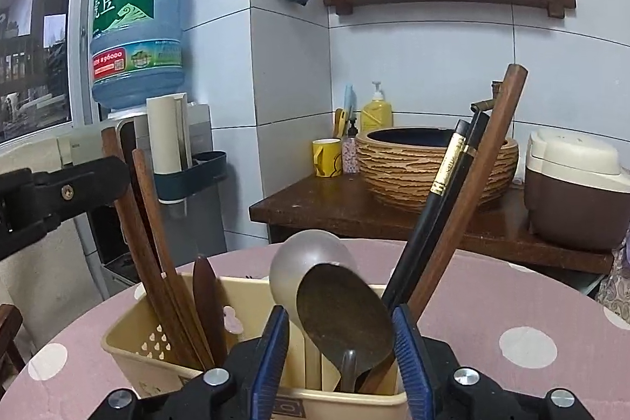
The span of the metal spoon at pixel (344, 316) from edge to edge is 0.03 m.
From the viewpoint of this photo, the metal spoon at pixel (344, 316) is 0.11 m away.
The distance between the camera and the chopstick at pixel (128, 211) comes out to 0.15 m.
